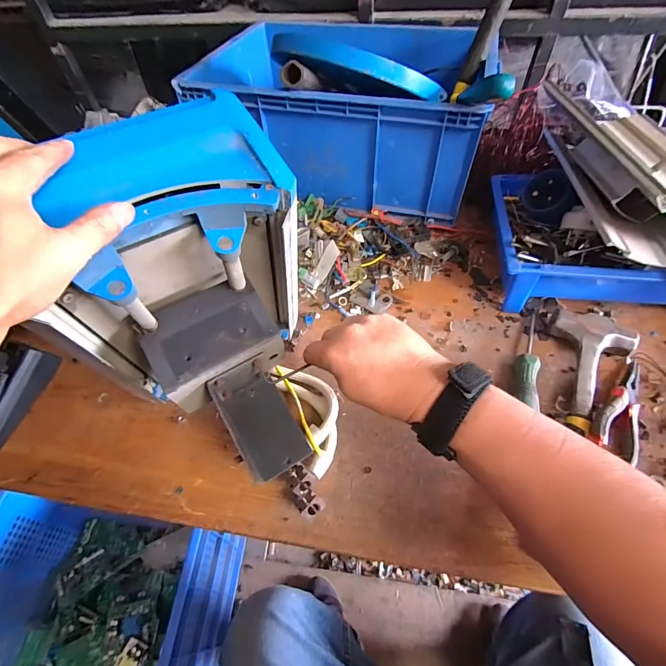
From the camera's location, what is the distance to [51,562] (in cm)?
81.6

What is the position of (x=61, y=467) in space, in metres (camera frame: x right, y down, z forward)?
(-0.305, 0.151, 0.409)

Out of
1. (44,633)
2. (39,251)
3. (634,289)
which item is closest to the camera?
(39,251)

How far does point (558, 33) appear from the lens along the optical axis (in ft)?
2.271

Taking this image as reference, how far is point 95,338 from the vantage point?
30.7cm

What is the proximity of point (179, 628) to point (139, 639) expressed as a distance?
199mm

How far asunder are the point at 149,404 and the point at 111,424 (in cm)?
4.6

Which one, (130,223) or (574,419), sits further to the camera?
(574,419)

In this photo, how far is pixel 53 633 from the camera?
753 mm

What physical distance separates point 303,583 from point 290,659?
0.449 metres

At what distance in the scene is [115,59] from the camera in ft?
4.049

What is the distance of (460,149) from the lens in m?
0.514

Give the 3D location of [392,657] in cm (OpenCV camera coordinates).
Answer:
(12.8, 69.8, 78.2)

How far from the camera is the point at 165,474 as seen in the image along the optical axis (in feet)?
1.319

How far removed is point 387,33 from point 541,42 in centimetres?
30.0

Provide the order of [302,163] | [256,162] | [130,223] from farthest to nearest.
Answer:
[302,163]
[256,162]
[130,223]

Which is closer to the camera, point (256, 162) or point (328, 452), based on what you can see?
point (256, 162)

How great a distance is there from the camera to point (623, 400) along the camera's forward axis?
40.0cm

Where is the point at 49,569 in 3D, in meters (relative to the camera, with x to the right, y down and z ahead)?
(-0.632, 0.527, 0.810)

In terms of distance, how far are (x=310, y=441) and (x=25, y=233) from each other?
0.955ft

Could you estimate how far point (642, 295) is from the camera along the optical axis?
0.476 m

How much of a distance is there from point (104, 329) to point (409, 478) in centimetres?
32.9
